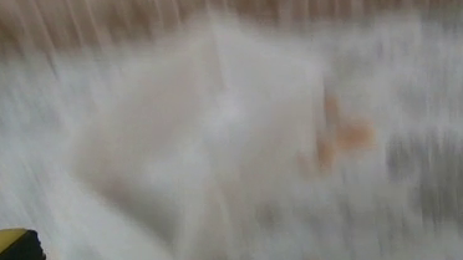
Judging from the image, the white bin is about 195 millimeters long.
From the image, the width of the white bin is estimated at 135 millimeters.
